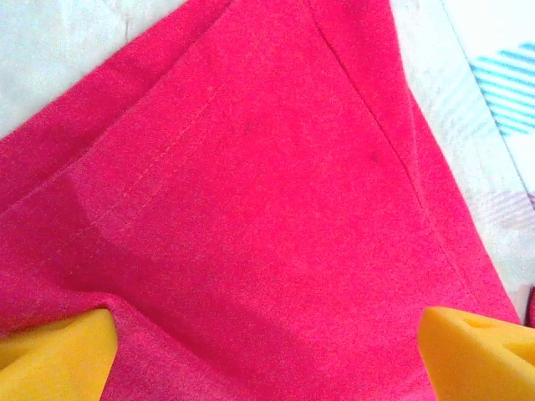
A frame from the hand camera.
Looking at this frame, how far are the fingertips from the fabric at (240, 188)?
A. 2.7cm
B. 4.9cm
B.
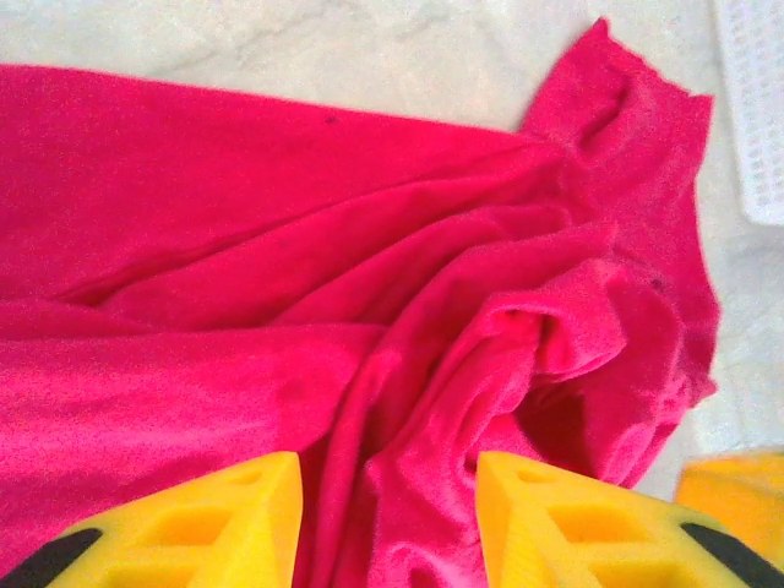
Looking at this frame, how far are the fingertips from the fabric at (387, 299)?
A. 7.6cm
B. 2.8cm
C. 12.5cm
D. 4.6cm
C.
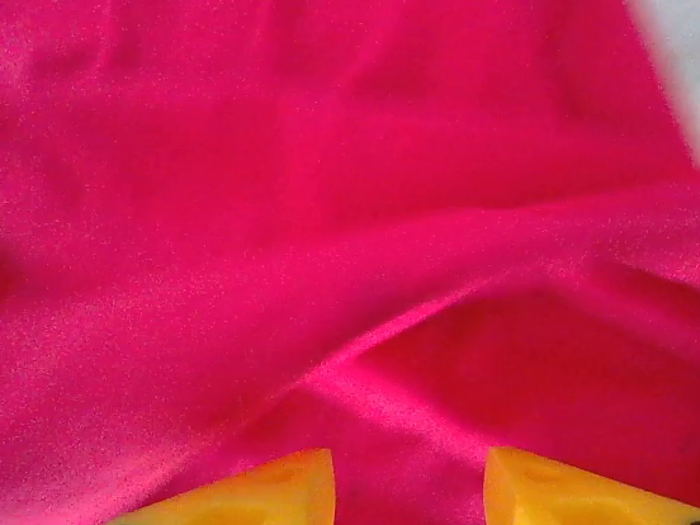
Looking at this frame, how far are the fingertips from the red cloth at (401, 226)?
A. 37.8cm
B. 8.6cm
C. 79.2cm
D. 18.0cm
B.
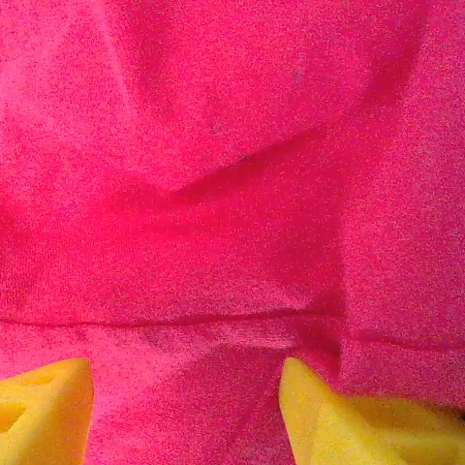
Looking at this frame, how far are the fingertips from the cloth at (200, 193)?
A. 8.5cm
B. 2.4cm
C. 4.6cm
C.
